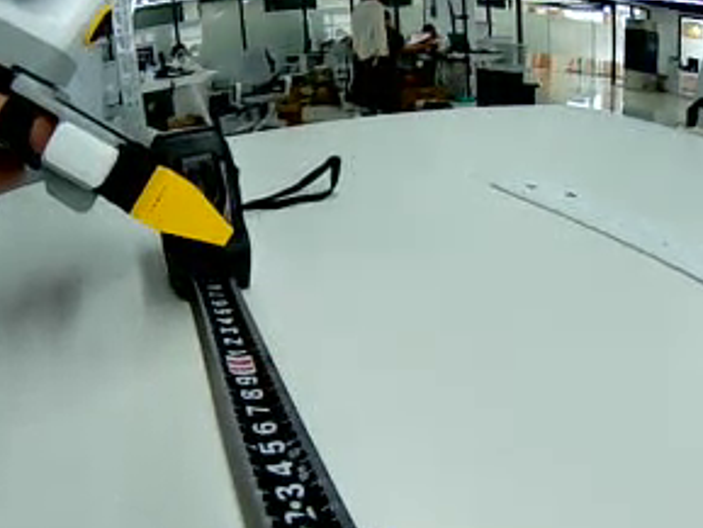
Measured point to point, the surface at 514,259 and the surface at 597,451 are 15 cm apart.
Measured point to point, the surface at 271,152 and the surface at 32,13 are 41 cm apart.
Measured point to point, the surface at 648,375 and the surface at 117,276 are 30 cm apart.
